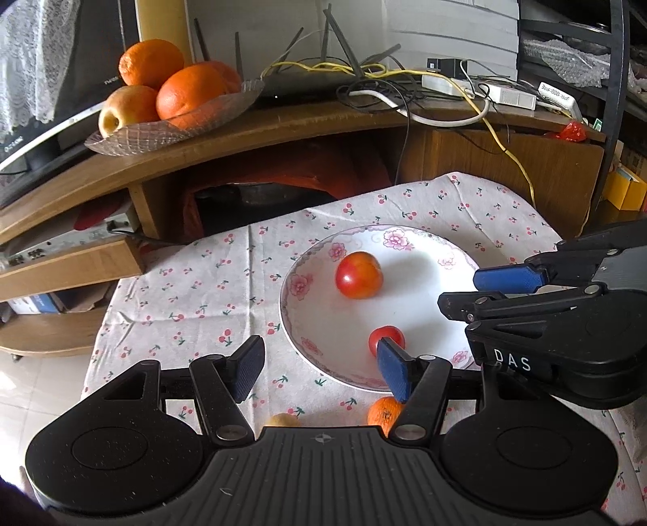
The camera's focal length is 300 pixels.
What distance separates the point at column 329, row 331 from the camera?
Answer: 25.1 cm.
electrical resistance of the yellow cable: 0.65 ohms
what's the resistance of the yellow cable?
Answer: the yellow cable's resistance is 0.65 ohms.
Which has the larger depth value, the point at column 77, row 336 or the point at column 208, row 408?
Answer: The point at column 77, row 336.
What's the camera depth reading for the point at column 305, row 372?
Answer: 23.5 cm.
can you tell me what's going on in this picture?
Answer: black gripper jaws are reaching toward a floral plate with two tomatoes on a flowery tablecloth, with a dish of fruit and some cables on a wooden desk behind.
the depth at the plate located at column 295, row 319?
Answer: 24.2 cm.
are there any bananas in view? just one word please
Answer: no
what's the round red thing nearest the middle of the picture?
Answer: it's a tomato.
